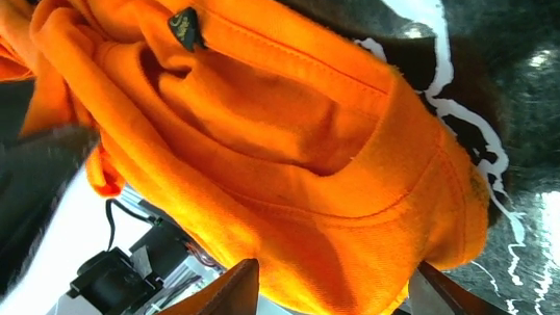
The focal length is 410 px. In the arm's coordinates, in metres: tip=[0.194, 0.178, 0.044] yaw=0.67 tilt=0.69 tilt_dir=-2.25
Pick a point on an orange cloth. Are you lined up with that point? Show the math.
Orange cloth: pixel (293, 152)
Where the gripper would land, going straight down: (332, 266)
Gap right in the picture ~ -0.028 m
Gap up in the picture ~ 0.031 m
Picture right, in the arm's axes = (cos(yaw), sin(yaw)) = (cos(0.67), sin(0.67)) = (0.784, 0.621)
Picture up, in the arm's axes = (-sin(yaw), cos(yaw)) = (-0.621, 0.784)
Move = gap right * picture right + gap up * picture up = -0.028 * (0.784, 0.621) + 0.031 * (-0.621, 0.784) = (-0.041, 0.007) m
New position = tip + move = (0.194, 0.178) + (-0.041, 0.007) = (0.153, 0.185) m
Distance to move = sqrt((-0.041)**2 + 0.007**2) = 0.042 m
Lined up (within 0.02 m)? 0.042 >= 0.02, so no
